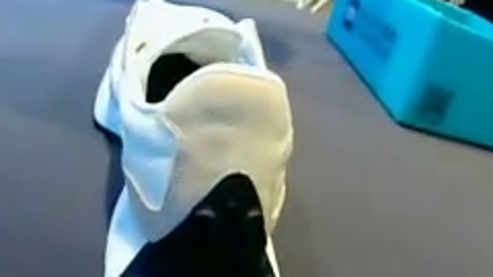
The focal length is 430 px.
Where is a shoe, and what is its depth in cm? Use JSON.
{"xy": [196, 109], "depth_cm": 16.3}
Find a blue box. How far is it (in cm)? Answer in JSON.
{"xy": [446, 70], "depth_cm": 42.6}
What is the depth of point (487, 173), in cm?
42.5
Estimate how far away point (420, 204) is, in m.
0.341
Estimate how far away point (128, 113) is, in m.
0.188
